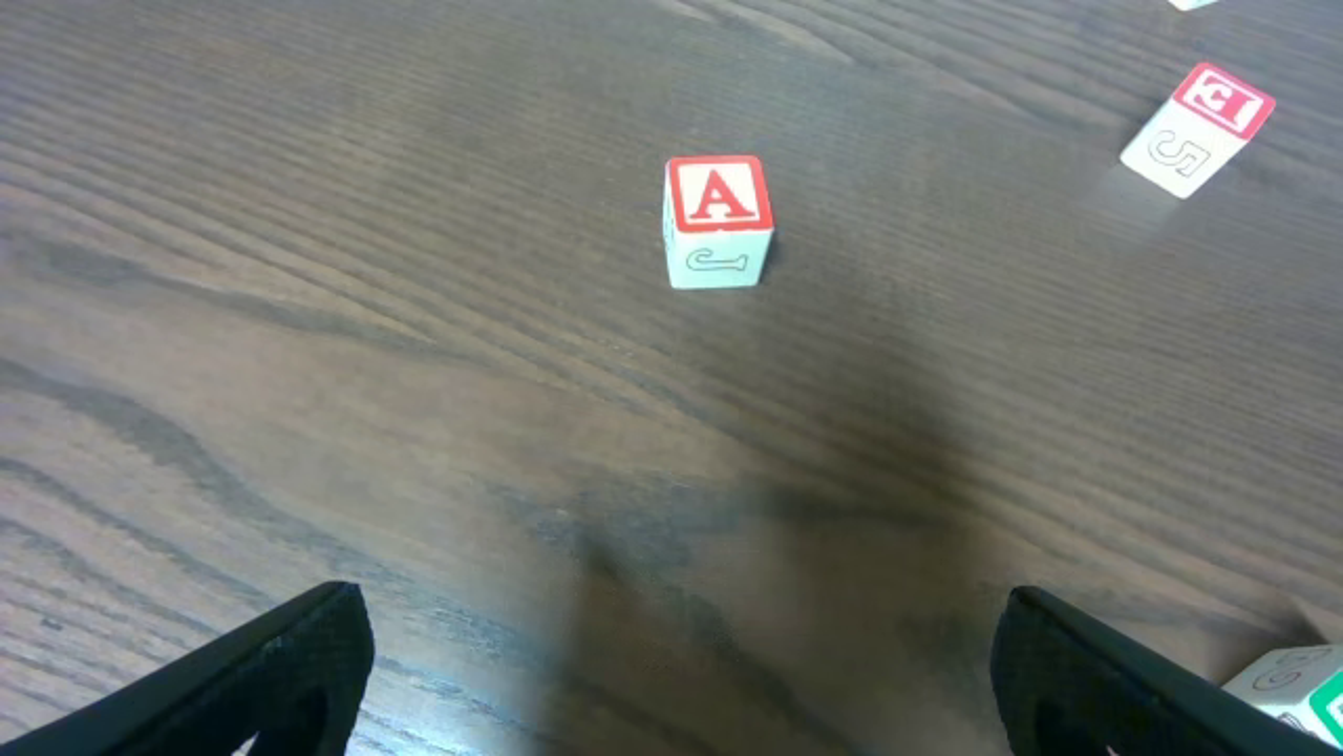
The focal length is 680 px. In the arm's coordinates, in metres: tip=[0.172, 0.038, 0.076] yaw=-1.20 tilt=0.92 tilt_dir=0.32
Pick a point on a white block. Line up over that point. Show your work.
White block: pixel (716, 206)
Where the gripper would land: (649, 663)
Error right in the picture ≈ 0.015 m
Error up in the picture ≈ 0.125 m
Picture right, in the arm's axes = (cos(yaw), sin(yaw)) = (cos(-1.20), sin(-1.20)) = (0.362, -0.932)
Picture up, in the arm's axes = (-sin(yaw), cos(yaw)) = (0.932, 0.362)
Move = error right * picture right + error up * picture up = 0.015 * (0.362, -0.932) + 0.125 * (0.932, 0.362) = (0.122, 0.031) m
Goal = tip + move = (0.172, 0.038) + (0.122, 0.031) = (0.294, 0.069) m
Length of the move = sqrt(0.122^2 + 0.031^2) = 0.126 m
Lined up before the move (within 0.02 m)? 0.126 >= 0.02, so no
